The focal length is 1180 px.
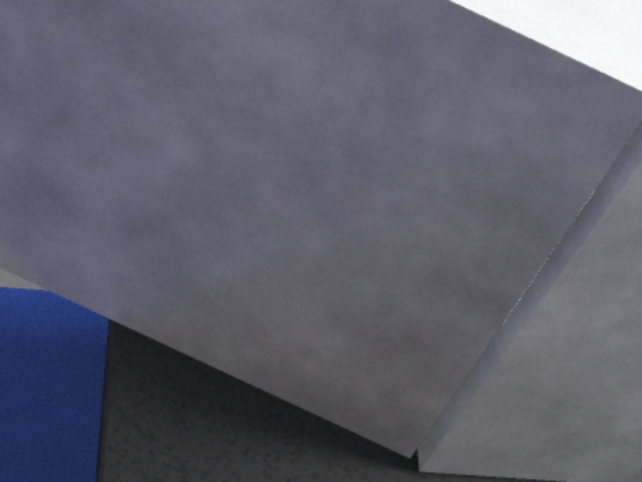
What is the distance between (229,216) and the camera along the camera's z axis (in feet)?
1.838

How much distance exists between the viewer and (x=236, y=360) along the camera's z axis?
64.5 centimetres

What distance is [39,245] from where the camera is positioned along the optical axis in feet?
2.076

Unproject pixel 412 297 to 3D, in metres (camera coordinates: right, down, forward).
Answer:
(0.043, 0.026, 0.555)

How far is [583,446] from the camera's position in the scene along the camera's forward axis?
0.633 meters

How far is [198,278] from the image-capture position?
604 mm

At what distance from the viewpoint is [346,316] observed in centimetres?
58.4

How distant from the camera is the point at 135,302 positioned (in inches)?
25.19

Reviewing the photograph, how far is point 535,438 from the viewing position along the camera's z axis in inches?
24.50

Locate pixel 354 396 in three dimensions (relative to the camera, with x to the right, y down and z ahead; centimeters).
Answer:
(1.8, 8.2, 63.0)

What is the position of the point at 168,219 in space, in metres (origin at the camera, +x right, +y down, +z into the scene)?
(-0.074, -0.011, 0.578)

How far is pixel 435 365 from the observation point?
58.7 cm
